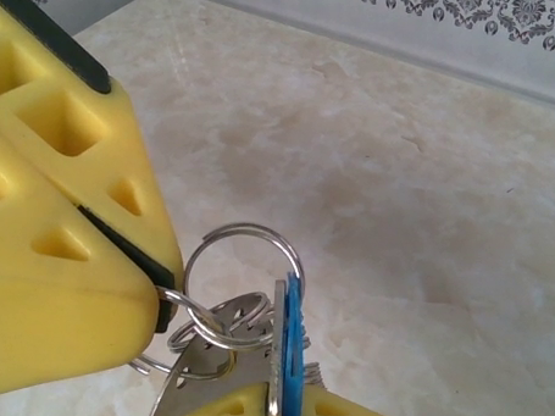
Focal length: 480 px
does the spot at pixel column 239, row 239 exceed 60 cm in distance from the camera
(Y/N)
N

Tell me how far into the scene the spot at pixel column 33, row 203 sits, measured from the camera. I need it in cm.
6.0 cm

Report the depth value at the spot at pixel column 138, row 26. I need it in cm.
68.4 cm

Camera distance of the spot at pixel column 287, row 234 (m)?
0.408 m

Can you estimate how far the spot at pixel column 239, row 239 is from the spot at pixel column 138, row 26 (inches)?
16.8 in

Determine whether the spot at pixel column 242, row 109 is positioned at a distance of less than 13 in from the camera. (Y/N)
N

